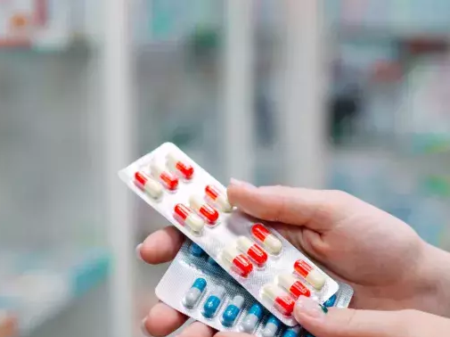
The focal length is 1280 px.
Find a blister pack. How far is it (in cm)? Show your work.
Location: (228, 231)
Edges: (139, 160), (324, 300)
Apparent size = √((324 − 139)² + (300 − 160)²) = 232 px
True size ≈ 10.8 cm
Distance from the camera = focal length × true size ÷ apparent size = 1280 × 10.8 ÷ 232 = 59.6 cm
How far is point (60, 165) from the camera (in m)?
0.834
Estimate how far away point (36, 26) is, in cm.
77.0
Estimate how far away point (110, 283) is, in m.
0.819
